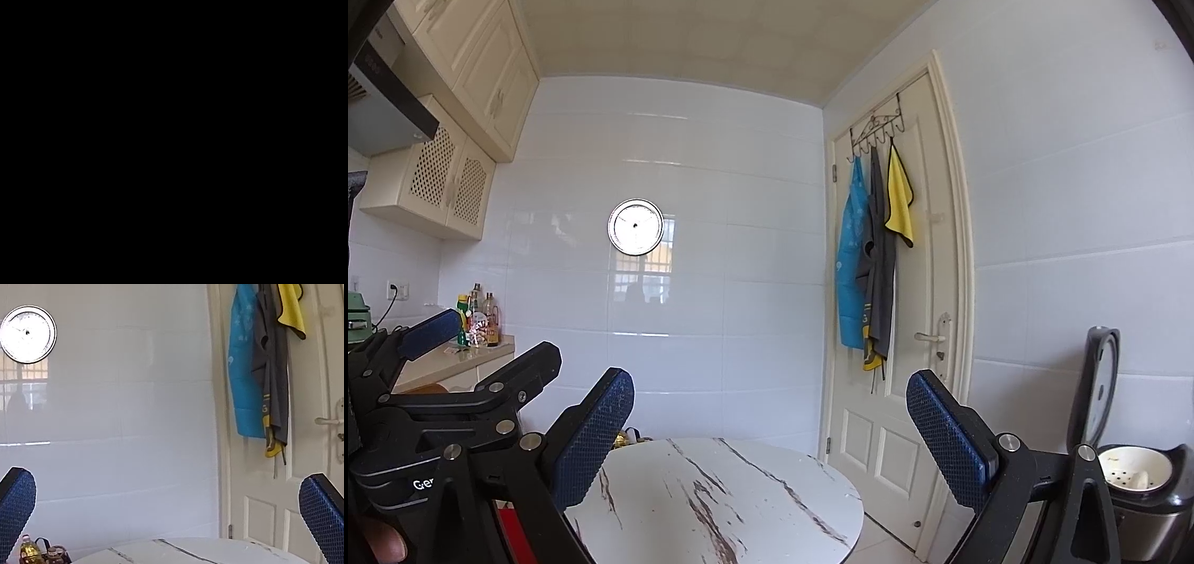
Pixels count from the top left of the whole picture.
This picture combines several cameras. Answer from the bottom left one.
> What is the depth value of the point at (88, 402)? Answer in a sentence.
In this image, the depth of the point at (88, 402) is roughly 5.6 feet.
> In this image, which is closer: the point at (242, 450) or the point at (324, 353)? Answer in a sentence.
Of the two, the point at (242, 450) and the point at (324, 353), the one nearest the camera is the point at (324, 353).
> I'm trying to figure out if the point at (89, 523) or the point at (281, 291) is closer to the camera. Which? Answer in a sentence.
Of the point at (89, 523) and the point at (281, 291), the camera is closer to the point at (281, 291).
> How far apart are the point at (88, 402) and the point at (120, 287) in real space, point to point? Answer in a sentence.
A string stretched from the point at (88, 402) to the point at (120, 287) would measure 2.3 feet.
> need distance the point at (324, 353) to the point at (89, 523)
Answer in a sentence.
The distance separating the point at (324, 353) and the point at (89, 523) is roughly 4.7 feet.
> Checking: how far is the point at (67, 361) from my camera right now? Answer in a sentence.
The camera sees the point at (67, 361) at a depth of 5.4 feet.
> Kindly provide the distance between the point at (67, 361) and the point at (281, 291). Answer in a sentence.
In the real scene, the point at (67, 361) and the point at (281, 291) are separated by 3.7 feet, point to point.
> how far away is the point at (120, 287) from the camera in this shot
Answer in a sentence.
The picture puts the point at (120, 287) at a depth of 5.8 feet.
